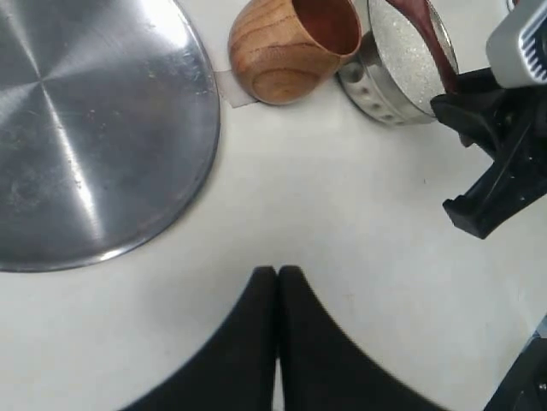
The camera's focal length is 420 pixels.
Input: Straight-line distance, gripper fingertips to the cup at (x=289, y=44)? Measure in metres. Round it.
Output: Estimated at 0.19 metres.
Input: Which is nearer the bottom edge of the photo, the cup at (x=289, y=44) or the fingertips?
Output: The fingertips are closer to the bottom edge than the cup at (x=289, y=44).
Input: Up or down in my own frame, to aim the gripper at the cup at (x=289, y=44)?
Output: The gripper should go up.
